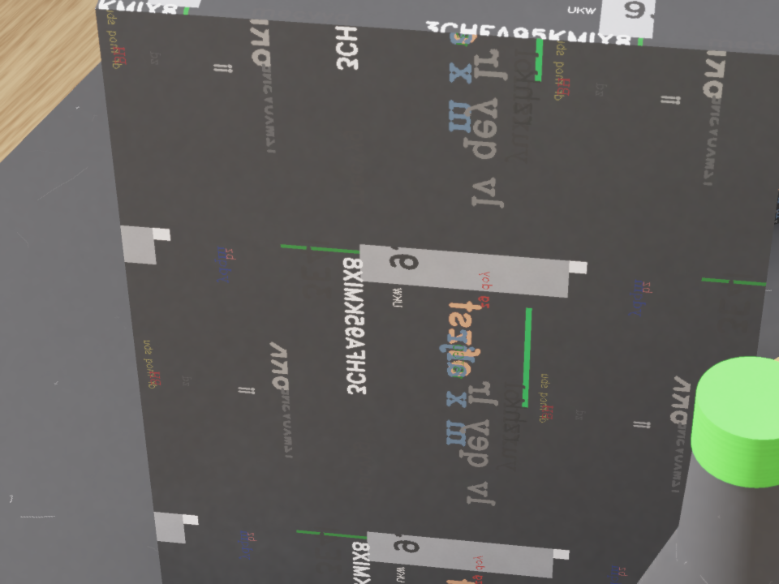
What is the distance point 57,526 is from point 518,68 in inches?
12.23

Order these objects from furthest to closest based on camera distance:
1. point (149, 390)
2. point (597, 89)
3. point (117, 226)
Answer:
point (117, 226) → point (149, 390) → point (597, 89)

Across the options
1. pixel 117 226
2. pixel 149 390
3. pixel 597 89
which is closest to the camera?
pixel 597 89

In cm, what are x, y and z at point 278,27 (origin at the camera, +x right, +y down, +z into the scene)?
(-3.1, -7.4, 62.9)

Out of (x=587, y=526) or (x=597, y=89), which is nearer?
(x=597, y=89)

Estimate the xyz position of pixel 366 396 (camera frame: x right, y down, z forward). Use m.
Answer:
(-0.007, 0.034, 0.719)

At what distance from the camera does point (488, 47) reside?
0.624 metres

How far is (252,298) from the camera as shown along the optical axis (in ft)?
2.290

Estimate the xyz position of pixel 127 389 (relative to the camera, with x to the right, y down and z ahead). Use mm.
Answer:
(-105, 39, 901)

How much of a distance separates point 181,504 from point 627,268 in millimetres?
190

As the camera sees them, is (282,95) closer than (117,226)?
Yes

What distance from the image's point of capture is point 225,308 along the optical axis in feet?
2.304

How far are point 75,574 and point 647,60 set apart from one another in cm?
32.6

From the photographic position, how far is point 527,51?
623 millimetres

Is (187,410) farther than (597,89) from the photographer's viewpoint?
Yes

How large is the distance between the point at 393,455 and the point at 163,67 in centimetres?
16.4

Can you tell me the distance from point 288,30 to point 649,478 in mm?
201

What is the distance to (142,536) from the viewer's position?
0.840 metres

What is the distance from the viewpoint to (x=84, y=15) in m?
2.787

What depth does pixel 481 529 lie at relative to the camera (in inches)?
29.64

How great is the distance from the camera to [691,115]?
24.78 inches

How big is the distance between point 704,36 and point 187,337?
0.198 metres

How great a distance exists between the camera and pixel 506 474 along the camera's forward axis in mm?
734
